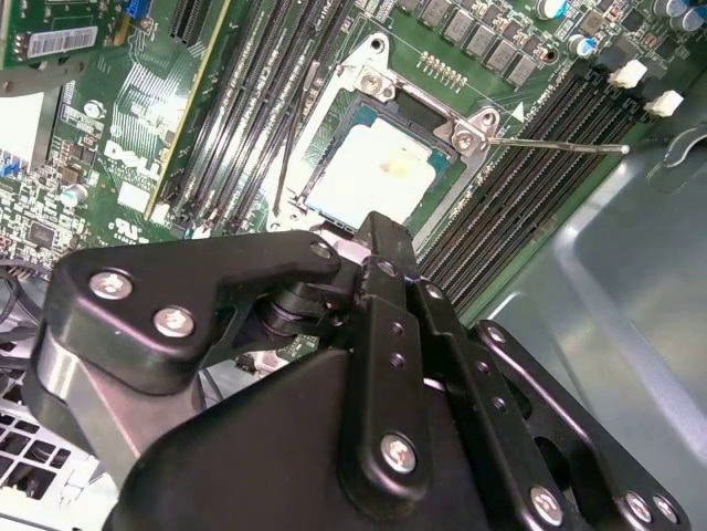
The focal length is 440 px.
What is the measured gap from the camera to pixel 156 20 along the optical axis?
17.3cm

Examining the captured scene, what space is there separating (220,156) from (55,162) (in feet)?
0.263

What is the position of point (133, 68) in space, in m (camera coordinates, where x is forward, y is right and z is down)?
(0.182, -0.092, -0.082)

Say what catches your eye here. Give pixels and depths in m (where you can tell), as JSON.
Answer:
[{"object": "thin silver wire lever", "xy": [551, 144]}, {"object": "cpu", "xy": [371, 173], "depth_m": 0.195}]

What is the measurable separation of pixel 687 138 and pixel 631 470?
142 mm

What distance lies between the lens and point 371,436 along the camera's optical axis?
0.065m

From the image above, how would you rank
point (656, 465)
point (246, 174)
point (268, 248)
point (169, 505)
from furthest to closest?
point (246, 174) → point (656, 465) → point (268, 248) → point (169, 505)

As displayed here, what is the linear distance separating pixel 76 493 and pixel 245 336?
200 mm

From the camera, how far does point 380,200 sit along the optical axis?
0.202 meters

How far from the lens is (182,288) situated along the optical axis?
7.9cm

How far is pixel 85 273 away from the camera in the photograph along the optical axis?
2.77 inches

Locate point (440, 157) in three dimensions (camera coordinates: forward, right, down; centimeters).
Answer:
(19.3, 3.9, -4.6)

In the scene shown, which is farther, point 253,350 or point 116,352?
point 253,350

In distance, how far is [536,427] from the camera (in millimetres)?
106

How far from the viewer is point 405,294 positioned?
0.132 metres

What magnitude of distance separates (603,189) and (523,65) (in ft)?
0.239

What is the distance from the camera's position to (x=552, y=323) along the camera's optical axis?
19.4cm

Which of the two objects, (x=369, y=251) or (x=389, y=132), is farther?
(x=389, y=132)
